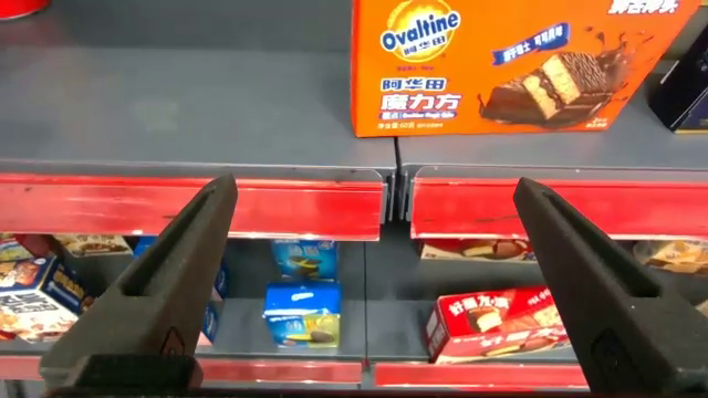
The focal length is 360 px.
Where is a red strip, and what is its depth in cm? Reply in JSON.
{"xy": [50, 203], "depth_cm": 22.8}
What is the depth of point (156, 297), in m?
0.074
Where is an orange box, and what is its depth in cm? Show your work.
Pixel: (502, 65)
Opposite edges: (352, 68), (651, 68)
Size in the image = 651 - 352 = 299 px
True size: about 17.6 cm
Depth = focal length * true size / size in the image = 360 * 17.6 / 299 = 21.2 cm
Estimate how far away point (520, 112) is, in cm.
23.2
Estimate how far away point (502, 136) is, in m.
0.244
